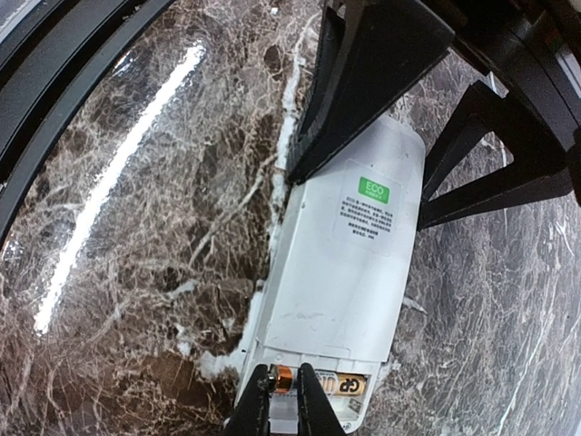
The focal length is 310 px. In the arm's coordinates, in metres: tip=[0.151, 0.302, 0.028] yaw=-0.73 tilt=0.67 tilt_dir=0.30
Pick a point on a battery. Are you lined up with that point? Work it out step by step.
Battery: at (336, 383)
Going straight down, the gripper lands at: (281, 375)
Gap right in the image: about 0.024 m
Gap up in the image: about -0.008 m
Image right, in the arm's axes = (cos(yaw), sin(yaw)) = (cos(-0.73), sin(-0.73)) = (0.745, -0.667)
Image up, in the arm's axes = (-sin(yaw), cos(yaw)) = (0.667, 0.745)
Move = gap right * image right + gap up * image up = 0.024 * (0.745, -0.667) + (-0.008) * (0.667, 0.745) = (0.013, -0.022) m
New position = tip + move = (0.151, 0.302) + (0.013, -0.022) = (0.164, 0.280) m
Distance to move = sqrt(0.013^2 + (-0.022)^2) = 0.026 m
Lined up (within 0.02 m)? 0.026 >= 0.02, so no
